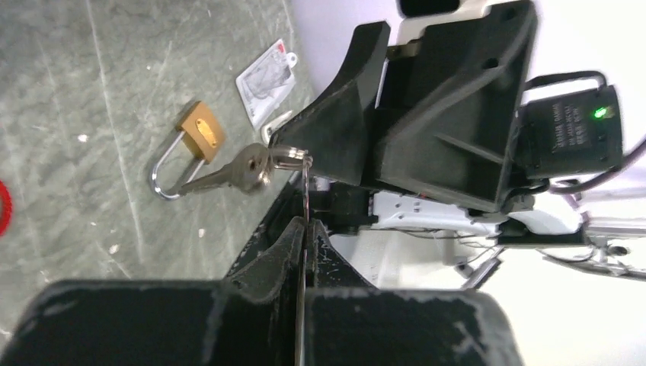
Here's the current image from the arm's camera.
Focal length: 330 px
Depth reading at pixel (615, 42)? 22.2in or so.
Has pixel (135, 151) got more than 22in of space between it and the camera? No.
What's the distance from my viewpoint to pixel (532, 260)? Its depth is about 40.4in.
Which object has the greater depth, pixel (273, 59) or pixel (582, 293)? Farther: pixel (582, 293)
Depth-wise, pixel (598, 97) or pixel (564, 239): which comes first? It's pixel (598, 97).
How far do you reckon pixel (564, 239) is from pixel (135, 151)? They're about 20.8in apart.
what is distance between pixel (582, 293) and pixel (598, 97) They're about 44.3in apart.
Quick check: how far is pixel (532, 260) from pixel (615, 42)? 27.0in
